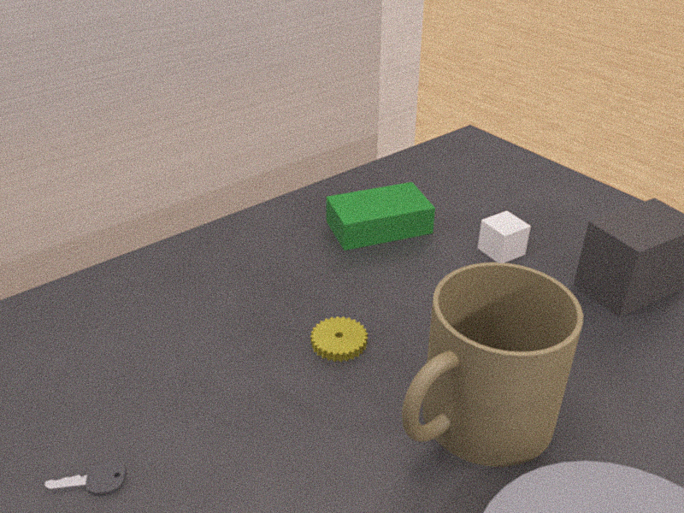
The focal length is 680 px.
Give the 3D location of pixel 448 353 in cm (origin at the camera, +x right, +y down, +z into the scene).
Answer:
(6.2, 5.6, 39.6)

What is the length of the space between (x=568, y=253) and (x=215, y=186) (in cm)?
46.5

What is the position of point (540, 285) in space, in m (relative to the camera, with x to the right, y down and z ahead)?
(0.129, 0.019, 0.442)

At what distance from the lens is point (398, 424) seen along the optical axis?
460 mm

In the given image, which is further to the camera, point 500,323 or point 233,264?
point 233,264

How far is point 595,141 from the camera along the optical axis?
99.42 inches

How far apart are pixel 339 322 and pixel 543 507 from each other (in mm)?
206

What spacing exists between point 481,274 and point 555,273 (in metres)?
0.179

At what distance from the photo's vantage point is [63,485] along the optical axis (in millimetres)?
416

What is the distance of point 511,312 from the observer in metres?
0.466

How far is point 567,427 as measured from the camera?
45.7 centimetres

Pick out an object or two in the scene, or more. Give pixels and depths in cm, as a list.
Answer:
- gear (339, 339): 51.9 cm
- mug (488, 383): 39.3 cm
- block (504, 237): 59.6 cm
- box (633, 256): 52.0 cm

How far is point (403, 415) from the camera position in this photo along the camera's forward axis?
0.397 metres

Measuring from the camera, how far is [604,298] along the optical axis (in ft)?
1.831

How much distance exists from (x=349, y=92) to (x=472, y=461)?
2.112ft

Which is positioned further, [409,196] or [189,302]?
[409,196]

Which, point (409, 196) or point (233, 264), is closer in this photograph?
point (233, 264)

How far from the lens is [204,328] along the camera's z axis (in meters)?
0.540
